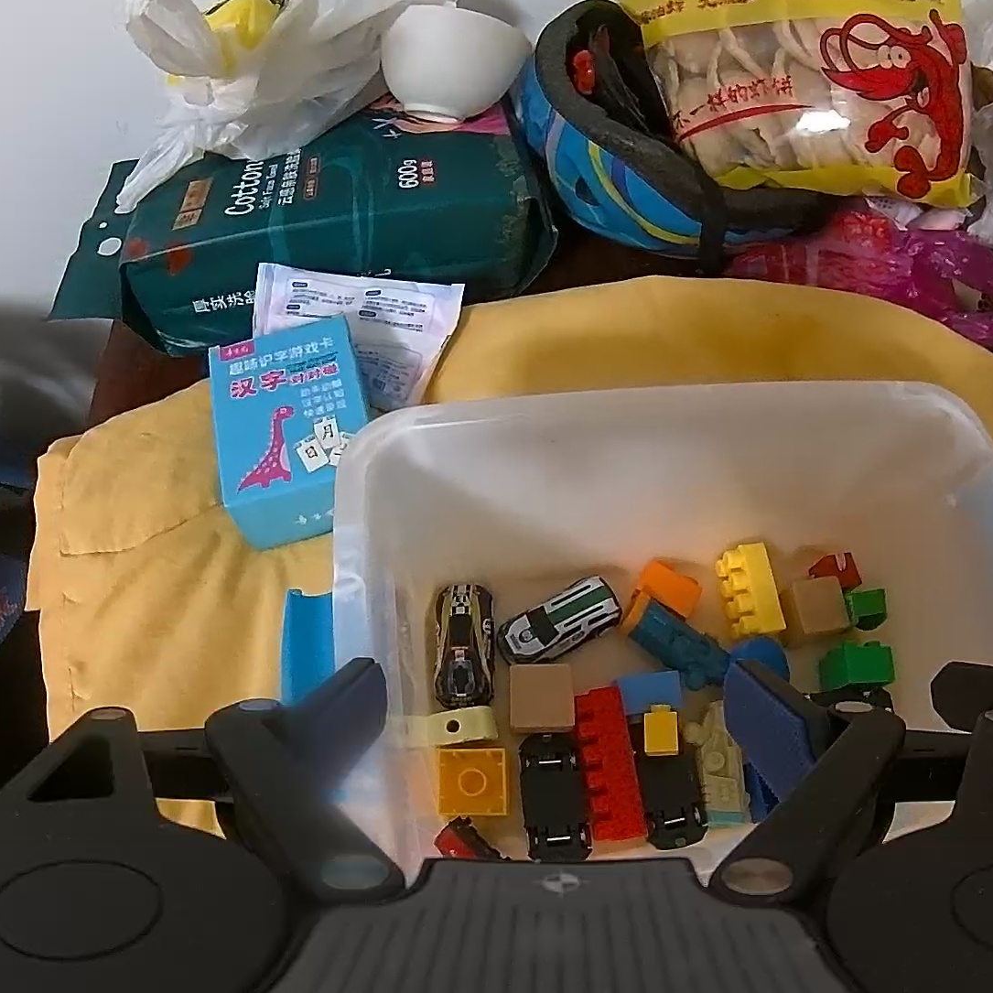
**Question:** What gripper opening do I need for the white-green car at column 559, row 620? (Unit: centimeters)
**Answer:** 2.8 cm.

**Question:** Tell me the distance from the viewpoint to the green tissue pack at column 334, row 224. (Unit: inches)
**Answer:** 14.0 in.

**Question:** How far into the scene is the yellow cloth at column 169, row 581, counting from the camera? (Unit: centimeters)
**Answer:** 31.6 cm.

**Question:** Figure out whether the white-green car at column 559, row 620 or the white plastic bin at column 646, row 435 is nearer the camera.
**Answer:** The white plastic bin.

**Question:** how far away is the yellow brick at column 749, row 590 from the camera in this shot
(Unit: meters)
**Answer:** 0.344 m.

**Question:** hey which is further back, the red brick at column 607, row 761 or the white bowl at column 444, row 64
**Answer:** The white bowl.

